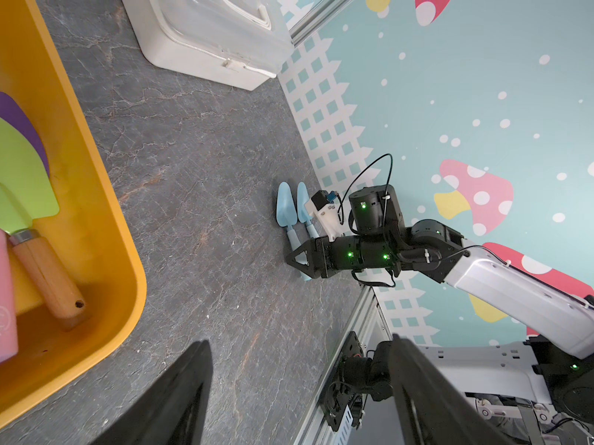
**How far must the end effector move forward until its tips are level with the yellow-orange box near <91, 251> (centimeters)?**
Approx. 14.4cm.

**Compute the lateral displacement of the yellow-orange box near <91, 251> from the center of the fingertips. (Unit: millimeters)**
204mm to the left.

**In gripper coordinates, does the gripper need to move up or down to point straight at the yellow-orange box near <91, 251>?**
Down.

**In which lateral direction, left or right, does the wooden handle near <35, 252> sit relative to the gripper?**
Left.

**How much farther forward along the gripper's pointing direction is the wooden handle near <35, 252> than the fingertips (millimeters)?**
Approx. 111mm.

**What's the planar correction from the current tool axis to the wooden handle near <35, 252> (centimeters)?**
22.0cm to the left, then 3.2cm down.

